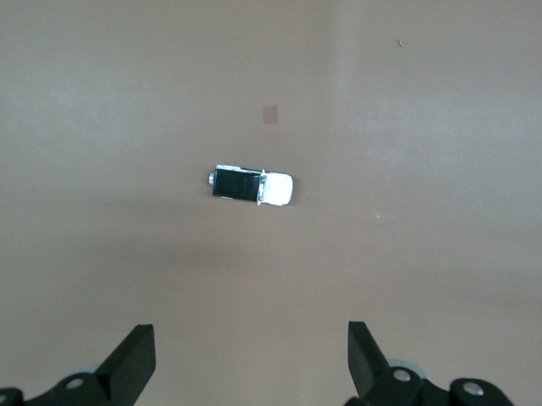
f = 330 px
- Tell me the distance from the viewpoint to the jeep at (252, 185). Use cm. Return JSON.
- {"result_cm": 52.3}
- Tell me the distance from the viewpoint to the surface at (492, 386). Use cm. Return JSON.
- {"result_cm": 9.6}
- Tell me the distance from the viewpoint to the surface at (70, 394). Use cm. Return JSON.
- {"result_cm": 9.9}
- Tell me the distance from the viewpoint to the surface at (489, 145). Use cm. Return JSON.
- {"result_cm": 52.9}
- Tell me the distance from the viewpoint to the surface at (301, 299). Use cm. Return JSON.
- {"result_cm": 57.7}
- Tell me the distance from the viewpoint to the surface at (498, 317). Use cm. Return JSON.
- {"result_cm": 56.6}
